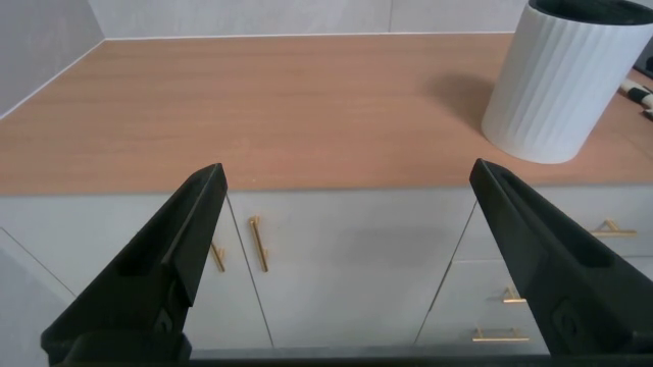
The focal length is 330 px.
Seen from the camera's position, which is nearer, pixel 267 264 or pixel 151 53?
pixel 267 264

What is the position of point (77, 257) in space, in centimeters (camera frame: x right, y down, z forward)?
(-48.9, 13.9, 65.5)

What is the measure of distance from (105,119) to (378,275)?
2.000 ft

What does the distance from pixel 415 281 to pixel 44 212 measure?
0.704m

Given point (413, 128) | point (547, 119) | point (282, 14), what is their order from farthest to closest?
1. point (282, 14)
2. point (413, 128)
3. point (547, 119)

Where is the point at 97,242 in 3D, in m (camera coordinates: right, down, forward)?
(-0.420, 0.102, 0.613)

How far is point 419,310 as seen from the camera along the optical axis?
830 millimetres

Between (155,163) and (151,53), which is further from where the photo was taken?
(151,53)

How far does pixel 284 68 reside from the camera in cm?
76.4

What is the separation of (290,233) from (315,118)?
0.210 meters

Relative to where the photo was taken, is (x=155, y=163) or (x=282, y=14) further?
(x=282, y=14)

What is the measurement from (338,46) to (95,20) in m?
0.620

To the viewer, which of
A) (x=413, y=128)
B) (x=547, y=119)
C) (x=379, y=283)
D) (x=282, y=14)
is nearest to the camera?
(x=547, y=119)

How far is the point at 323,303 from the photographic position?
2.608ft

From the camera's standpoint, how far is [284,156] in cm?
52.0

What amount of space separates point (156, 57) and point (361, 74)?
51.6 centimetres

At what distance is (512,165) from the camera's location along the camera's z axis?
49.2 centimetres

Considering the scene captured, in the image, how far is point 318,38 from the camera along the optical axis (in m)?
0.911

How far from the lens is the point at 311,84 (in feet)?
2.307

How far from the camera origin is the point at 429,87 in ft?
2.259

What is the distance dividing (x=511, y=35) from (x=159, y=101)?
0.906 metres

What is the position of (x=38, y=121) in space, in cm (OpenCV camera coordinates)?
(-53.1, -12.1, 61.5)

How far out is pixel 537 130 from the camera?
46.9cm
